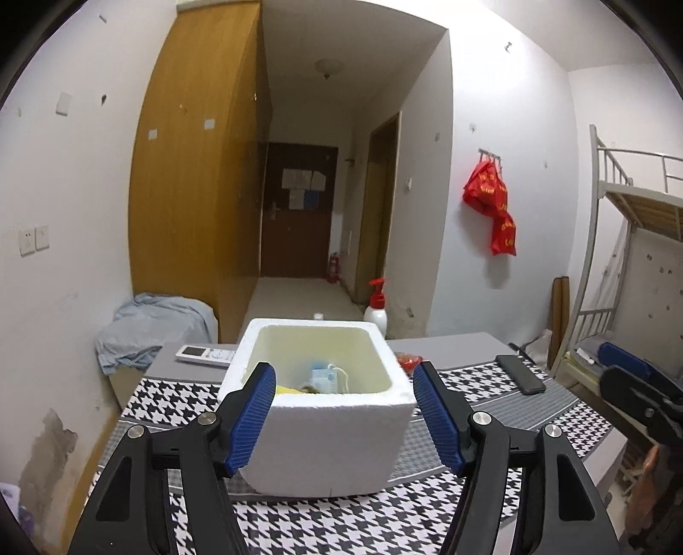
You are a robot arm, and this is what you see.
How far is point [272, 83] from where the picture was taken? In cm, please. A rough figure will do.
223
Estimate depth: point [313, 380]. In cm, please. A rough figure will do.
34
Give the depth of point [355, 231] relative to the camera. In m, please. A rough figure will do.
3.17
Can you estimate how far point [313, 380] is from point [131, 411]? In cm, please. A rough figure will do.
33
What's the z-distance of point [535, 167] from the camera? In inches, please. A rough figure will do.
56
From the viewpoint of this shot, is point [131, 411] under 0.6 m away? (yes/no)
yes
